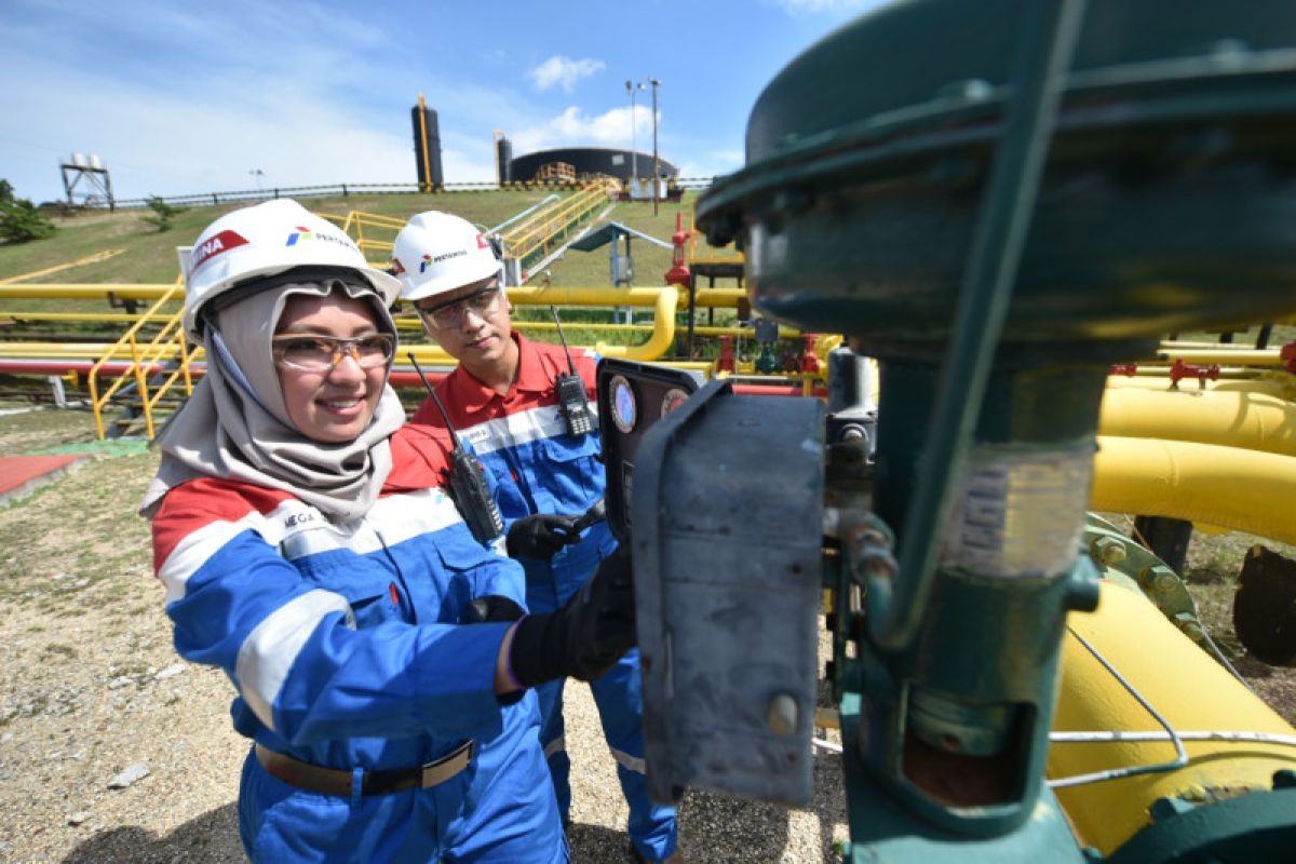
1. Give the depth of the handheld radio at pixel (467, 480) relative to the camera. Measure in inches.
The handheld radio at pixel (467, 480) has a depth from the camera of 43.3 in.
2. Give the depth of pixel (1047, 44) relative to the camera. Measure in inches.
Pixel (1047, 44) has a depth from the camera of 14.5 in.
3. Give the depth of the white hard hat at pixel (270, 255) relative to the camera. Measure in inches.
The white hard hat at pixel (270, 255) has a depth from the camera of 35.4 in.
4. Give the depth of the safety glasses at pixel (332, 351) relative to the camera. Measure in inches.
The safety glasses at pixel (332, 351) has a depth from the camera of 36.6 in.
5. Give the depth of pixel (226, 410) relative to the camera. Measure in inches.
Pixel (226, 410) has a depth from the camera of 34.9 in.
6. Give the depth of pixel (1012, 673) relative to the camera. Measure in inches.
Pixel (1012, 673) has a depth from the camera of 21.9 in.
